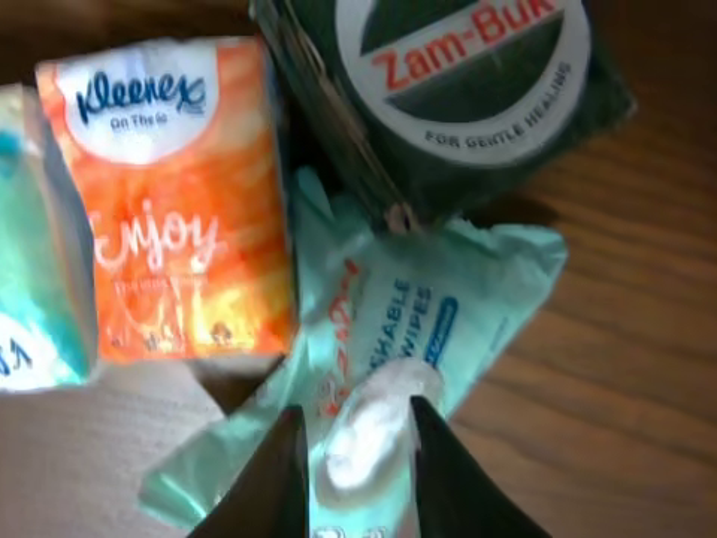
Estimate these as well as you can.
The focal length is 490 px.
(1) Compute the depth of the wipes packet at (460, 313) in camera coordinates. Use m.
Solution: 0.119 m.
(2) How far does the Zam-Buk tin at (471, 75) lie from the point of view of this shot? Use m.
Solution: Maybe 0.101 m.
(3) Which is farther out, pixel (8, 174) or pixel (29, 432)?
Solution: The more distant is pixel (29, 432).
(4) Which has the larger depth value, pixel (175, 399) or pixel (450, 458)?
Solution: Pixel (175, 399) is the farther one.
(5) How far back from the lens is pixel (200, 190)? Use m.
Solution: Somewhere near 0.107 m.
